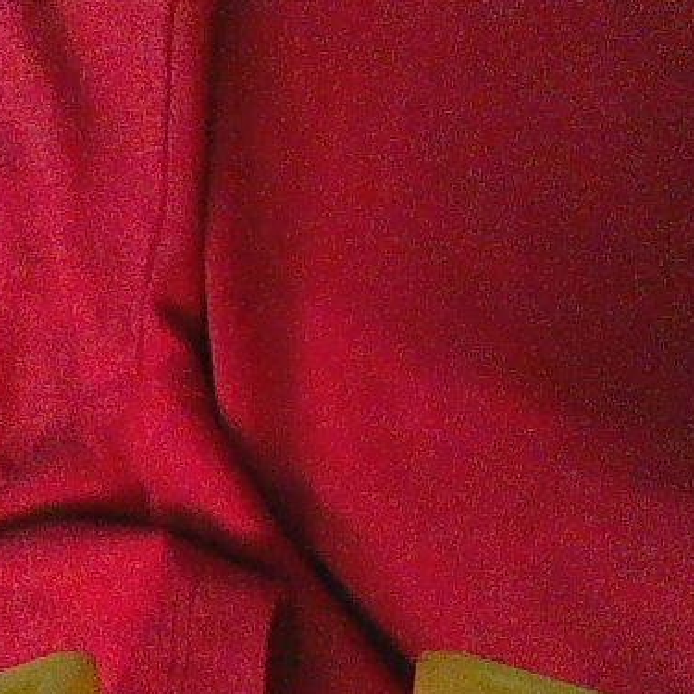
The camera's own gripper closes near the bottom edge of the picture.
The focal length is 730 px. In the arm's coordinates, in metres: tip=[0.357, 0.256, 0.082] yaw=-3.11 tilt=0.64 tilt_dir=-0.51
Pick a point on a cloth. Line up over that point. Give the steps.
Cloth: pixel (367, 319)
Where the gripper would land: (417, 559)
Gap right in the picture ≈ -0.010 m
Gap up in the picture ≈ 0.047 m
Picture right, in the arm's axes = (cos(yaw), sin(yaw)) = (cos(-3.11), sin(-3.11)) = (-1.000, -0.032)
Picture up, in the arm's axes = (-sin(yaw), cos(yaw)) = (0.032, -1.000)
Move = gap right * picture right + gap up * picture up = -0.010 * (-1.000, -0.032) + 0.047 * (0.032, -1.000) = (0.012, -0.047) m
Target = tip + move = (0.357, 0.256) + (0.012, -0.047) = (0.369, 0.209) m
Length of the move = sqrt(0.012^2 + (-0.047)^2) = 0.049 m
Lined up before moving (within 0.02 m)? 0.049 >= 0.02, so no
